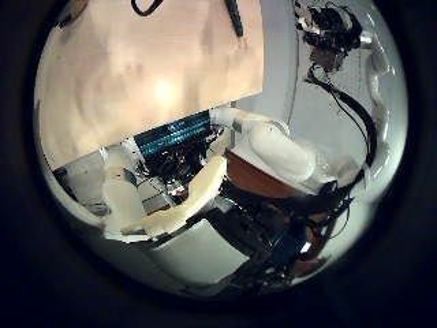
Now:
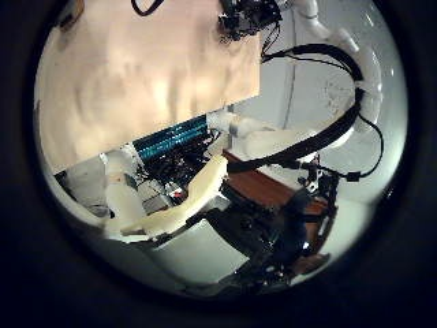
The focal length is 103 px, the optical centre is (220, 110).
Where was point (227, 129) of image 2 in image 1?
[230, 124]
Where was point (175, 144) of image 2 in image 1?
[177, 140]
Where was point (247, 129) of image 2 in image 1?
[251, 125]
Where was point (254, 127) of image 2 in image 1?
[258, 123]
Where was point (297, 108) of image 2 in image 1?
[299, 107]
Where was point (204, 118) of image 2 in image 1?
[206, 113]
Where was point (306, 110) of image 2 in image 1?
[309, 108]
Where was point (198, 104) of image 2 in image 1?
[201, 100]
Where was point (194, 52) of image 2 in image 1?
[197, 48]
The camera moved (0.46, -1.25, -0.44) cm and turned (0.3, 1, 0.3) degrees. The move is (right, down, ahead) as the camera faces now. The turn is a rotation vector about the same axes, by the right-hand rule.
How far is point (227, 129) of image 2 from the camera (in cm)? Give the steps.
In image 1: (230, 124)
Lens distortion: small
Corrected for the turn = (230, 124) rotated by (-0.3, -1, -0.3) degrees = (228, 124)
Shift in y = 124 - 129 = -5 px, too small to triangulate
Estimated depth ~ 43.1 cm
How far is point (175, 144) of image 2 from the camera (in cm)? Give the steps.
In image 1: (177, 140)
Lens distortion: small
Corrected for the turn = (177, 140) rotated by (-0.3, -1, -0.3) degrees = (175, 141)
Shift in y = 141 - 144 = -3 px, too small to triangulate
Estimated depth ~ 40.5 cm
